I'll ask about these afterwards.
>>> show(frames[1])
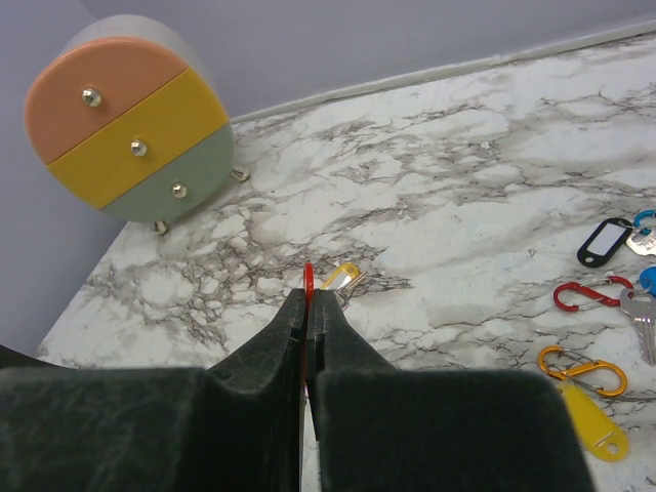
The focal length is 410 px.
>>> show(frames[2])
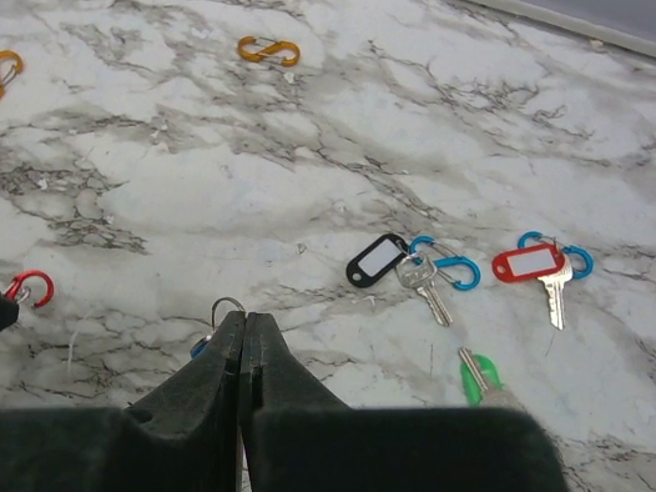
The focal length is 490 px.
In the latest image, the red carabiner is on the left.
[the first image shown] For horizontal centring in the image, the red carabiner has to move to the left.
